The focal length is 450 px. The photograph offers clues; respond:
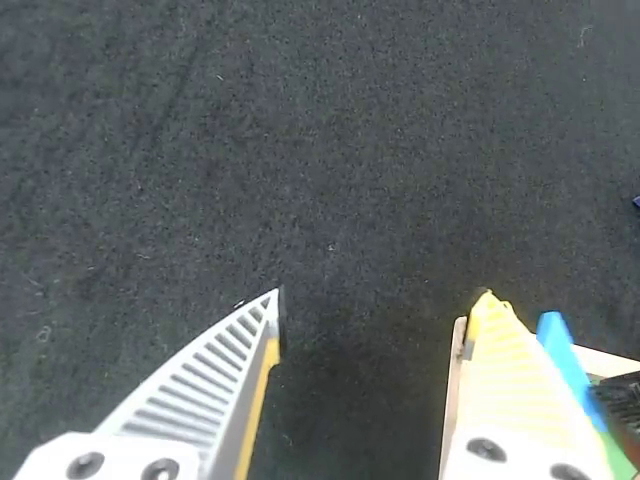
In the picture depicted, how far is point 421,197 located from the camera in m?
0.194

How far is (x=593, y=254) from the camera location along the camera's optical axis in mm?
205

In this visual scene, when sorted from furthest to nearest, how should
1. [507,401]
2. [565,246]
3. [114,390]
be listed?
[565,246]
[114,390]
[507,401]

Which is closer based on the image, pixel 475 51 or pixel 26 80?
pixel 26 80

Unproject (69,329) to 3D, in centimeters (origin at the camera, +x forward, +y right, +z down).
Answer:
(15.1, -7.9, 3.2)

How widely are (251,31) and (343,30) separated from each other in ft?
0.140

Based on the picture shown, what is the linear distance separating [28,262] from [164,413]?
100 millimetres

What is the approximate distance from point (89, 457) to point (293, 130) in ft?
0.476

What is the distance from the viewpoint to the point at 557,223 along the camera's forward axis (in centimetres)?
20.6

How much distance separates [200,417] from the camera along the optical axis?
84 millimetres

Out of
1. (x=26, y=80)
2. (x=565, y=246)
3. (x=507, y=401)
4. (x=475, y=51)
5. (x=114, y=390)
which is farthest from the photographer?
(x=475, y=51)

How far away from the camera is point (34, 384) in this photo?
0.473 feet

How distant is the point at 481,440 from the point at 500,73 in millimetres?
194

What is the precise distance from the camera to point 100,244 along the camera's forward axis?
6.33 inches

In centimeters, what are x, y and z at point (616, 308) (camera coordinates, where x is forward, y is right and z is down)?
(20.0, 13.5, 3.3)

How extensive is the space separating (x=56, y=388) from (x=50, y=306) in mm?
26

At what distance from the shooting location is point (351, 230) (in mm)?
183

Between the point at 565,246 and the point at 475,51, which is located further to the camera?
the point at 475,51

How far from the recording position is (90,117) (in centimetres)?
17.3

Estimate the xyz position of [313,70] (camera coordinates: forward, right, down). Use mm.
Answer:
(200, 2, -72)

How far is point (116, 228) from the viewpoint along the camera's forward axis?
0.536ft

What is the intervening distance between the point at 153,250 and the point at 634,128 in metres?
0.241

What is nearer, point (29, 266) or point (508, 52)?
point (29, 266)
